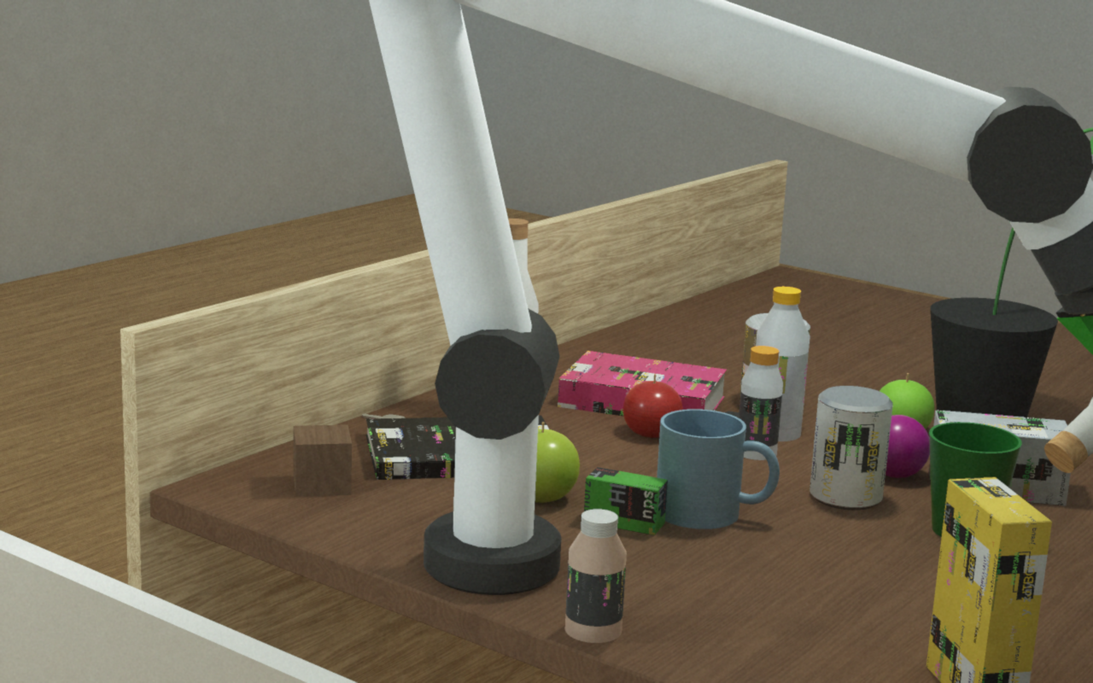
Quick one: depth of the bottle @ (x=762, y=399), in m? Roughly is fine.
1.8 m.
The book @ (x=622, y=374): how much farther than point (x=994, y=202), in m? Roughly is fine.
0.7 m.
how far away is point (x=691, y=444) from the camera in this shot
Measure in m. Roughly is fine.
1.6 m.
please estimate depth for the can @ (x=850, y=447)
Measure in m. Roughly is fine.
1.7 m.
